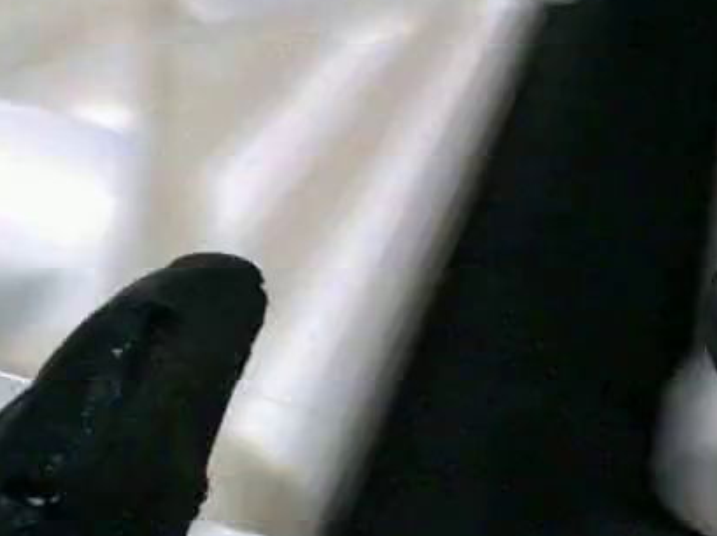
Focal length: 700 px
Input: Estimate depth: the surface at column 202, row 352. (Unit: centimeters)
Output: 8.3 centimeters
Input: Estimate depth: the surface at column 2, row 296. (Unit: centimeters)
Output: 24.9 centimeters
Input: Estimate depth: the surface at column 227, row 270. (Unit: centimeters)
Output: 9.3 centimeters
Input: Estimate depth: the surface at column 200, row 402. (Unit: centimeters)
Output: 8.2 centimeters
Input: Estimate depth: the surface at column 258, row 517. (Unit: centimeters)
Output: 17.3 centimeters
Input: Estimate depth: the surface at column 135, row 431. (Unit: centimeters)
Output: 7.0 centimeters
Input: Measure how far the surface at column 2, row 296 and the surface at column 135, row 431 are from each other. (Unit: centimeters)
Output: 20.4 centimeters
